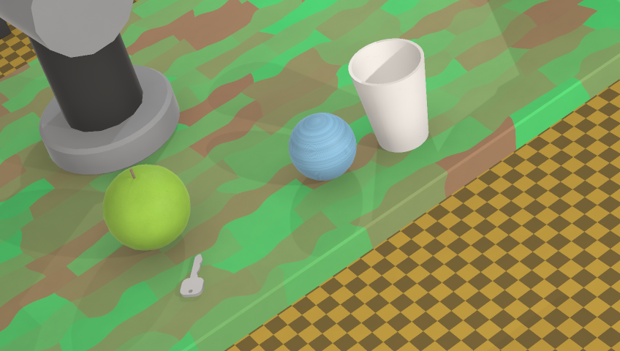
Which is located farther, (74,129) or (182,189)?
(74,129)

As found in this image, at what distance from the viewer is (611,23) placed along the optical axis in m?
1.295

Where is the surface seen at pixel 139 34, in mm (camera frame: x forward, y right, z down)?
(1478, -197, -162)

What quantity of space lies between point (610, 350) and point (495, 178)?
1.602 ft

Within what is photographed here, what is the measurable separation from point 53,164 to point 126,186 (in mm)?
202

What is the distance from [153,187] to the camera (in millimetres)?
1151

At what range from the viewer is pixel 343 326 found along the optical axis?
2.298 m

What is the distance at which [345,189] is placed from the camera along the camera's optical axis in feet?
3.927

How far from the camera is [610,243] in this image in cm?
230.3

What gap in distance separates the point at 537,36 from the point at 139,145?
0.419 metres

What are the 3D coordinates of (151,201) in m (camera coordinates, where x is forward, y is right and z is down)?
(1.146, -0.142, 0.023)

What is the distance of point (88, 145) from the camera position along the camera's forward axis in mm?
1281

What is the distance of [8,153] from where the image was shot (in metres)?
1.362

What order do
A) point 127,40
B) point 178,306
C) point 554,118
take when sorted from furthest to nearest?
1. point 127,40
2. point 554,118
3. point 178,306

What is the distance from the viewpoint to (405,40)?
3.927ft

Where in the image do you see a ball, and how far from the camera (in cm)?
(322, 146), 116.9 cm

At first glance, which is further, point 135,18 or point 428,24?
point 135,18

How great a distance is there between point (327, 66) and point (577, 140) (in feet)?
4.214
